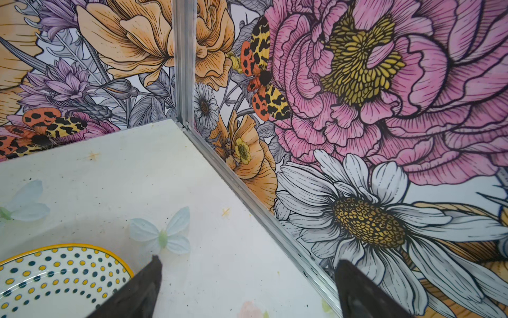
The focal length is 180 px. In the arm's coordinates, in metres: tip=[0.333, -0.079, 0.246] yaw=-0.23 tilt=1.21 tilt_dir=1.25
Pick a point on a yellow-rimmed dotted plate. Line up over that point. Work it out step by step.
Yellow-rimmed dotted plate: pixel (59, 281)
Going straight down, the gripper lands at: (211, 314)
Offset right in the image ≈ -0.204 m
Offset up in the image ≈ 0.023 m
Image right, in the arm's axes = (cos(yaw), sin(yaw)) = (cos(-0.23), sin(-0.23)) = (0.974, -0.228)
Image up, in the arm's axes = (-sin(yaw), cos(yaw)) = (0.228, 0.974)
Move = offset right × image right + offset up × image up = -0.204 × (0.974, -0.228) + 0.023 × (0.228, 0.974) = (-0.193, 0.069) m
Goal = tip + move = (0.333, -0.079) + (-0.193, 0.069) = (0.140, -0.010) m
Length of the move = √((-0.193)² + 0.069²) = 0.205 m
Lined up before moving (within 0.02 m)? 0.205 ≥ 0.02, so no
